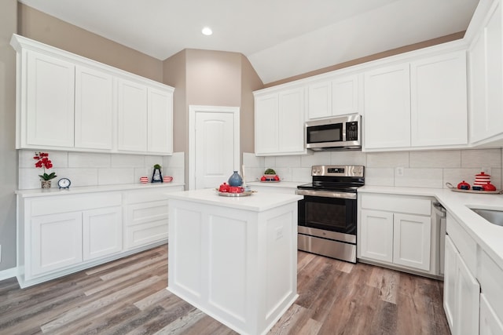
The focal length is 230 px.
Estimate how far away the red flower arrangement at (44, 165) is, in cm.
253.7
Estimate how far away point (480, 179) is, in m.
2.273
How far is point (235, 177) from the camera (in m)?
1.958
